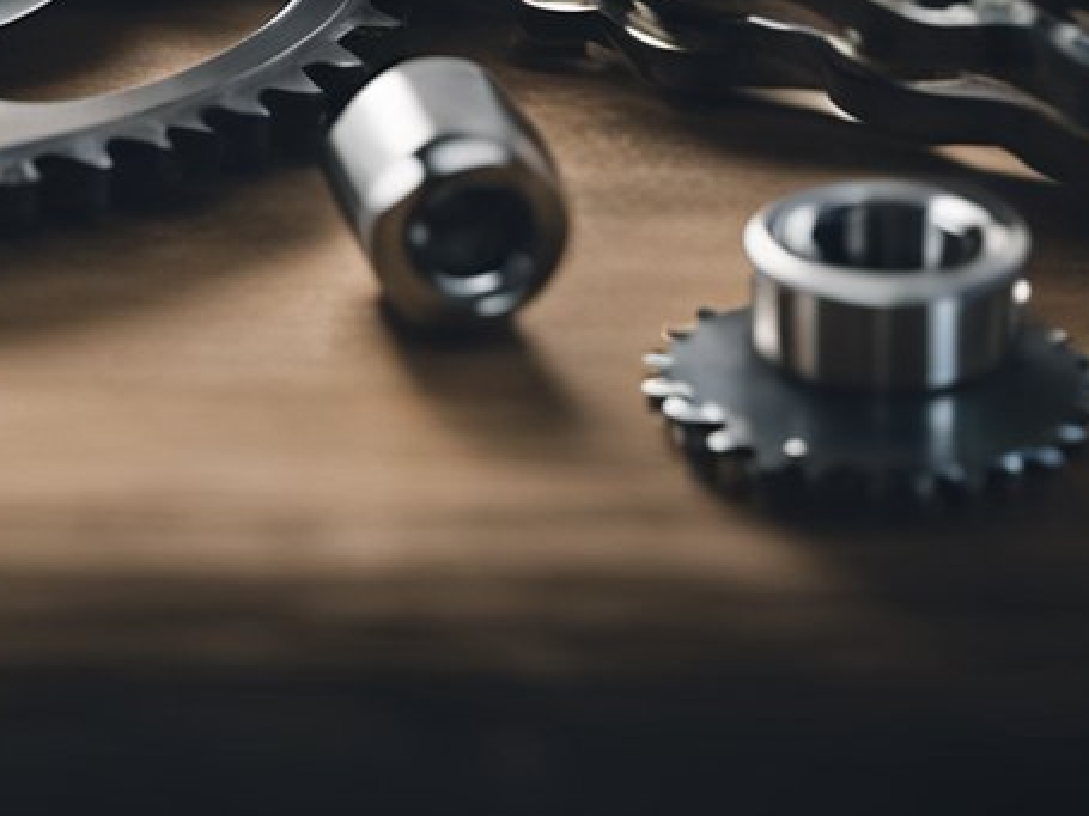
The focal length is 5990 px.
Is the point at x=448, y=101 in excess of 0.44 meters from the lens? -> yes
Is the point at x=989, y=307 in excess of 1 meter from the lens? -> no
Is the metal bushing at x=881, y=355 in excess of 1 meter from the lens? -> no
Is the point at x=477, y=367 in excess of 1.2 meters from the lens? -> no
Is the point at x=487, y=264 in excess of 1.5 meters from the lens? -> no
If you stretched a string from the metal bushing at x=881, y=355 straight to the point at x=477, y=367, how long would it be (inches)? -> 1.8
